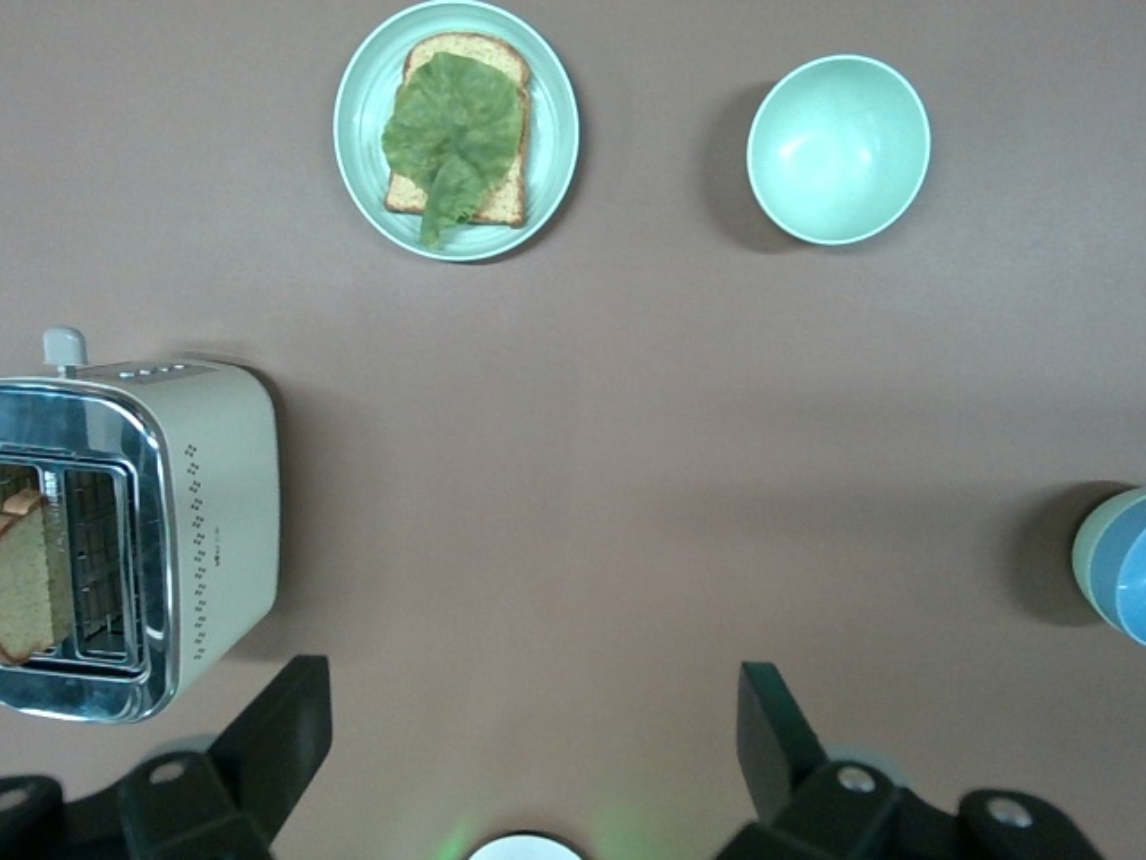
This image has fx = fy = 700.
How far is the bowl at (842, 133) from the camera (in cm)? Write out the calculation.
True size ≈ 13.6 cm
Edge pixels: (775, 85), (901, 212)
Apparent size = √((901 - 775)² + (212 - 85)²) = 179 px
Depth = focal length · true size / apparent size = 700 · 13.6 / 179 = 53.2 cm
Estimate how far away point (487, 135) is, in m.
0.546
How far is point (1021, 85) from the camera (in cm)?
55.0
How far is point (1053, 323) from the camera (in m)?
0.584
